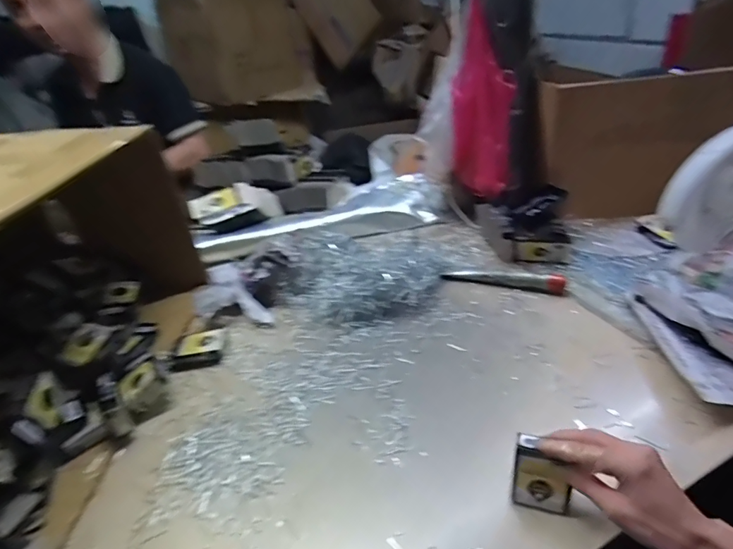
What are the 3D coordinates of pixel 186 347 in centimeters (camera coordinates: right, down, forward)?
(-27.1, 11.1, 68.4)

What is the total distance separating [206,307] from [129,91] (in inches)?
33.07

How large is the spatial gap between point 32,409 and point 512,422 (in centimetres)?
55.3

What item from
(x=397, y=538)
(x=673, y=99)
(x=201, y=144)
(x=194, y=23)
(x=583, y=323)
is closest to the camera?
(x=397, y=538)

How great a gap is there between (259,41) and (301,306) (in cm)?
166.2

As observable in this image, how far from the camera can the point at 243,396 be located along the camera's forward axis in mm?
607

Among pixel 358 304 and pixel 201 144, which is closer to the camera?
pixel 358 304

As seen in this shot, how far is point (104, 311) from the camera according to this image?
704mm

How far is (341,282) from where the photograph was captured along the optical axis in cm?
72.1

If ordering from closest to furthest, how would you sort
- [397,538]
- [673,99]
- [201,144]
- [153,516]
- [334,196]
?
1. [397,538]
2. [153,516]
3. [673,99]
4. [334,196]
5. [201,144]

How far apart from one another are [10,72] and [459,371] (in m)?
2.68

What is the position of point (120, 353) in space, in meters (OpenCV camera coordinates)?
(-0.359, 0.116, 0.669)

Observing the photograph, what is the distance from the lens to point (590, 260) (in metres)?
0.75

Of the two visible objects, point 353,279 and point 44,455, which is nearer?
point 44,455

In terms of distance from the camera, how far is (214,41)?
1942mm

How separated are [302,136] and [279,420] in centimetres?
204.6

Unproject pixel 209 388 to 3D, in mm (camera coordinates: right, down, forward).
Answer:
(-221, 161, 635)

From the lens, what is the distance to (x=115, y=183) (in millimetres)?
713

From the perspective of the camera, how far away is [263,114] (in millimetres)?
2275

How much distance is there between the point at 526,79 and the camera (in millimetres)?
782

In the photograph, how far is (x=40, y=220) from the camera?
29.49 inches

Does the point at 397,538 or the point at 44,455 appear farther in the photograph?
the point at 44,455

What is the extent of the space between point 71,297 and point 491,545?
72.7 centimetres
